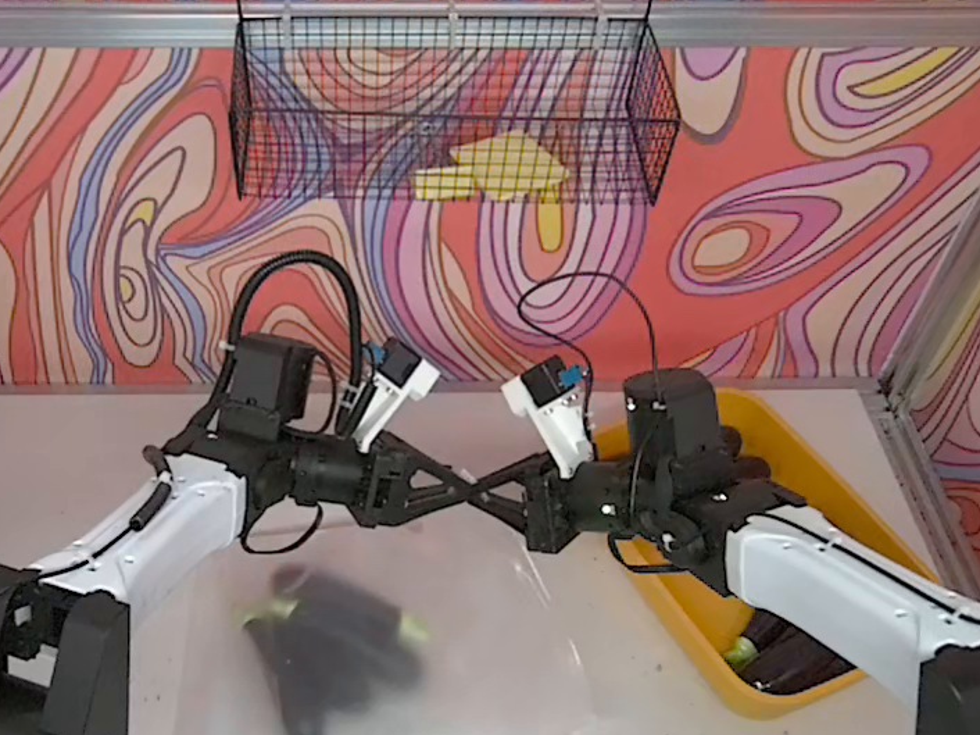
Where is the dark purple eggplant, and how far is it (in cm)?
(299, 639), 95.7 cm
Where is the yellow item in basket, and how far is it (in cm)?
(499, 168), 92.8 cm
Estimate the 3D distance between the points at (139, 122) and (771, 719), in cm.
83.2
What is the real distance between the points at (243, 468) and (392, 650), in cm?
32.9
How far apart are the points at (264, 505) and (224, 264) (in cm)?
47.9
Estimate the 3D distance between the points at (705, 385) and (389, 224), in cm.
48.7
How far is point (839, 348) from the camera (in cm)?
124.0
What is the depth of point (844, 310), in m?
1.195
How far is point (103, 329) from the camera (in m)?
1.198
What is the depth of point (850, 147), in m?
1.035
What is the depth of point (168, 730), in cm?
95.0
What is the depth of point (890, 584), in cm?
57.6
